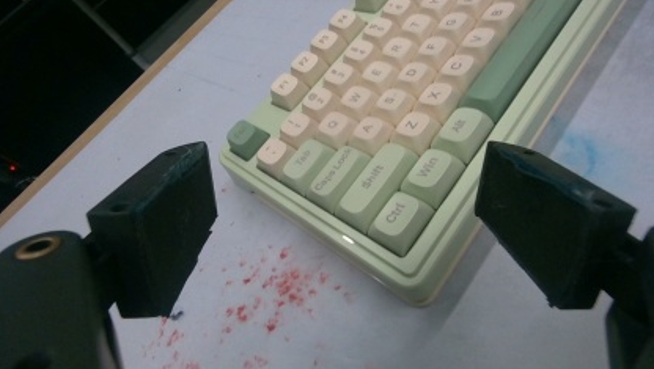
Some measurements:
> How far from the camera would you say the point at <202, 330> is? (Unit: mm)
176
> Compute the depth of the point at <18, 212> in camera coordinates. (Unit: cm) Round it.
35
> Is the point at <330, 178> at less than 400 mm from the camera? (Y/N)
Y
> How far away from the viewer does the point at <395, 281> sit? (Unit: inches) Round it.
5
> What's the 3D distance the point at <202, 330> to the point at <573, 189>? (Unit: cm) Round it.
17
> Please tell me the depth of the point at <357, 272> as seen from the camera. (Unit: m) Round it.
0.16
